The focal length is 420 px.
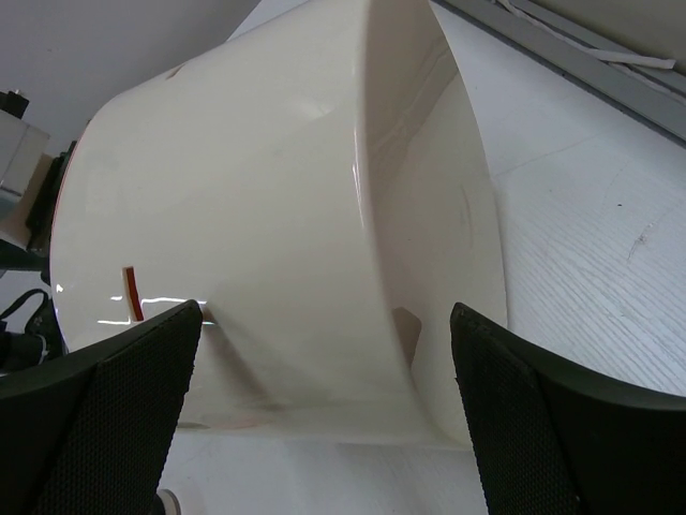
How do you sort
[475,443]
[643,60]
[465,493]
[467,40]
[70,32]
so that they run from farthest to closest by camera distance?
[70,32] → [467,40] → [643,60] → [465,493] → [475,443]

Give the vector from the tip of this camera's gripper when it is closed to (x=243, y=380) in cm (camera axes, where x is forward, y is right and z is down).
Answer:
(0.4, -3.0, 2.6)

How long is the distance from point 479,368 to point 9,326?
2.962ft

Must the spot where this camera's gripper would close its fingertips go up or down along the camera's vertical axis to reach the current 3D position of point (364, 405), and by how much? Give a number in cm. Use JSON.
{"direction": "down", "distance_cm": 3.1}

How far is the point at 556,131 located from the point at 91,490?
1.260ft

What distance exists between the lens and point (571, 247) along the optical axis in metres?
0.32

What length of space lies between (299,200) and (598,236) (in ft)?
0.89

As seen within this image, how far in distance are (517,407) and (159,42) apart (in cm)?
82.9

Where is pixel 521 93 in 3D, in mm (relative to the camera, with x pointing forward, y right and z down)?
(377, 161, -154)

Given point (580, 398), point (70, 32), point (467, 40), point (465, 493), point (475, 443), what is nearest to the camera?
point (580, 398)

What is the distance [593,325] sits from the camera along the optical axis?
291 mm

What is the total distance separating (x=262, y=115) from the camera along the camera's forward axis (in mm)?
140

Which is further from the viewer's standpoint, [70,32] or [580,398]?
[70,32]

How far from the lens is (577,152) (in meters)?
0.34

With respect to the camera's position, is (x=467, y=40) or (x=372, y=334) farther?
(x=467, y=40)

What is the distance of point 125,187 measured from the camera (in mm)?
168

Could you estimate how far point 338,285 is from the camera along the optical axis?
12.4 cm

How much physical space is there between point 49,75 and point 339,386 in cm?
80.5

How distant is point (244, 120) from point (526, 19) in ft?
1.30

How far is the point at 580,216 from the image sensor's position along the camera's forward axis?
0.32 meters

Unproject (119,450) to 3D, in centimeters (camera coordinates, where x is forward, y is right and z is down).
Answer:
(9.5, -5.1, 4.2)

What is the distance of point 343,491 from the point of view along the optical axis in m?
0.35

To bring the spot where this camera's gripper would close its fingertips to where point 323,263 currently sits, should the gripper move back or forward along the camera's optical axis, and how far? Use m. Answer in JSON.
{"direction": "back", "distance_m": 0.025}

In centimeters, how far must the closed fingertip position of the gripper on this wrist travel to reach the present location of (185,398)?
7.3

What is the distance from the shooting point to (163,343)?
11.7cm

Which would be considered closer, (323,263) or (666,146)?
(323,263)

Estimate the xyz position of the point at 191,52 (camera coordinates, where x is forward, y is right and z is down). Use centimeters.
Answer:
(75.0, -27.4, -38.2)
